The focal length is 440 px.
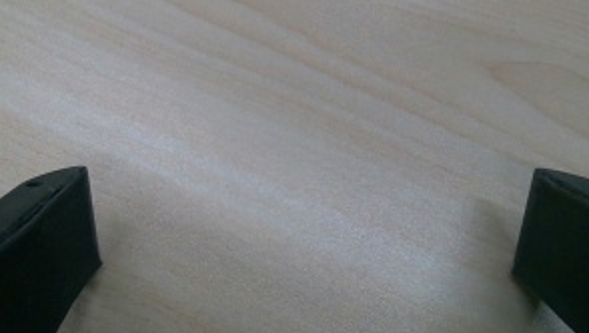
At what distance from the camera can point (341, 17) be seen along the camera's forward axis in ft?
0.40

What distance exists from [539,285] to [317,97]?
0.06 metres

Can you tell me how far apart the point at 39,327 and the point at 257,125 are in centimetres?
6.3

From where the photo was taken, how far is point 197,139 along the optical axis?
0.348 ft

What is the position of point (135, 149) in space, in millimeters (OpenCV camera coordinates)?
(-39, -4, 104)

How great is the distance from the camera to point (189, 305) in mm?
93

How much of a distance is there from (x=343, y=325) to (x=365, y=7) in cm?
8.4

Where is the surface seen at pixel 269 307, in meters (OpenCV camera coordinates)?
(-0.006, 0.030, 0.094)

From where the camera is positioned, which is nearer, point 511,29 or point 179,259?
point 179,259

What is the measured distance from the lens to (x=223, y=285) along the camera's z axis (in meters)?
0.10

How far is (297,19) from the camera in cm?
12.0

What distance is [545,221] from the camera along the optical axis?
8.0 centimetres

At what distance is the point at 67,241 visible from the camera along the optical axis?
0.234 ft

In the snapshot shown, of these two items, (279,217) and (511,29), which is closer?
(279,217)

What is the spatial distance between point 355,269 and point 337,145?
0.03 metres

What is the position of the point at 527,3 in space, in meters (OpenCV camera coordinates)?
(0.066, -0.046, 0.126)

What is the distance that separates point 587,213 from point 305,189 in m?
0.05

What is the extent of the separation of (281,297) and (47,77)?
0.270 ft

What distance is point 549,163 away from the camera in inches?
4.32

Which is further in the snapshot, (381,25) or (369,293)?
(381,25)

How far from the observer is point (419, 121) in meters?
0.11
